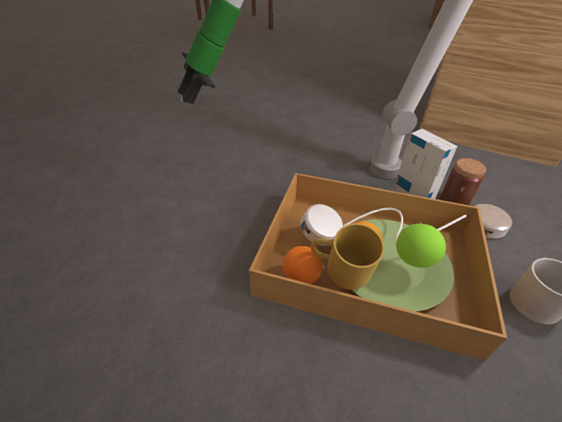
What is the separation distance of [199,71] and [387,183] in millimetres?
537

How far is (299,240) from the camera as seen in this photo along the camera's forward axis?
2.322 ft

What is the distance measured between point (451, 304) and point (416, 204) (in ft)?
0.736

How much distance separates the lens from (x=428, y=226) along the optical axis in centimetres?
57.1

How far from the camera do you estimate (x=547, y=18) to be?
76.2 cm

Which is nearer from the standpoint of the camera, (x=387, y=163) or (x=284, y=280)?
(x=284, y=280)

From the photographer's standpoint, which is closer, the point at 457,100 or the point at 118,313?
the point at 118,313

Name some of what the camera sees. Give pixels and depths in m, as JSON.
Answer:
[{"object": "mug", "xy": [355, 251], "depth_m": 0.617}, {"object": "can", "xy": [320, 222], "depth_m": 0.652}, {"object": "jar", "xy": [463, 181], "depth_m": 0.731}]

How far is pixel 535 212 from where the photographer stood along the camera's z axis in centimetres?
78.7

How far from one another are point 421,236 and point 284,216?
11.47 inches

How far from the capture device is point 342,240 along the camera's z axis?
0.581 metres

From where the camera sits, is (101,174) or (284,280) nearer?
(284,280)

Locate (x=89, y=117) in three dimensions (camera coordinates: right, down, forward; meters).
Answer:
(-0.669, -0.326, 1.136)

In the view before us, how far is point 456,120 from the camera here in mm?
986

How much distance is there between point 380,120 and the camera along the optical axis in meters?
1.139

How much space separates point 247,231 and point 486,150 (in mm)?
784

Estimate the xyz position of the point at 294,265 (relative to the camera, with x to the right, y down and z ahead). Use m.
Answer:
(0.024, 0.096, 0.579)

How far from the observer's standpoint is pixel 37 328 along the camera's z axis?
556 millimetres
